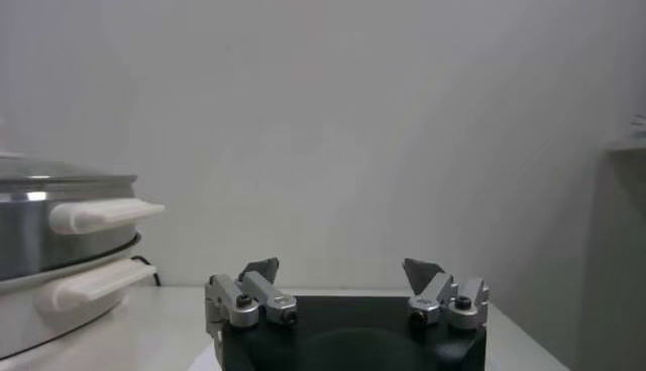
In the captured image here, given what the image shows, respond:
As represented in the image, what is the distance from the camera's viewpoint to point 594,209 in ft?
2.08

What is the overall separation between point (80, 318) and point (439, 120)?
596 mm

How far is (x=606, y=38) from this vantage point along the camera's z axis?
607 mm

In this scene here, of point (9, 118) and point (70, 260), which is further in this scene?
point (9, 118)

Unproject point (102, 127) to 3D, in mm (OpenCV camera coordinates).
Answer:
(-443, -117, 648)

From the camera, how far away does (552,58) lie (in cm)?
61.2

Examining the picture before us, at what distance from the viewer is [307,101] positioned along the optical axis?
63.1cm

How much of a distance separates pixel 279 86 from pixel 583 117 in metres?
0.58

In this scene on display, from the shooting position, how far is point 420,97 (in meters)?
0.62

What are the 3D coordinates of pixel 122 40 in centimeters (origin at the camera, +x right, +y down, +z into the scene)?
(-39.7, -28.4, 63.7)

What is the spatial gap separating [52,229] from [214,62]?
0.47m

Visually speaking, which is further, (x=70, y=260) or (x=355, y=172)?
(x=355, y=172)

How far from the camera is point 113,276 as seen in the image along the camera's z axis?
0.28 m

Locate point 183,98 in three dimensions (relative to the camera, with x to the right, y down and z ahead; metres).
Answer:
(-0.279, -0.172, 0.639)

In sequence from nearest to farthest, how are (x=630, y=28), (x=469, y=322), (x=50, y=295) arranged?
(x=469, y=322)
(x=50, y=295)
(x=630, y=28)

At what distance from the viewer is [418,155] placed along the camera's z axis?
24.84 inches

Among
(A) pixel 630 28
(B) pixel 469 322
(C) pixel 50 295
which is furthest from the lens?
(A) pixel 630 28

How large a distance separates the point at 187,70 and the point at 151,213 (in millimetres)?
421

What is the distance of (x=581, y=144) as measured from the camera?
62.3cm

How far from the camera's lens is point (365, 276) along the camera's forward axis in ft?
2.12

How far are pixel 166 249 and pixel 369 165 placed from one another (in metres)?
0.44

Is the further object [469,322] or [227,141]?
[227,141]

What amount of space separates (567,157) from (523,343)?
38.4cm
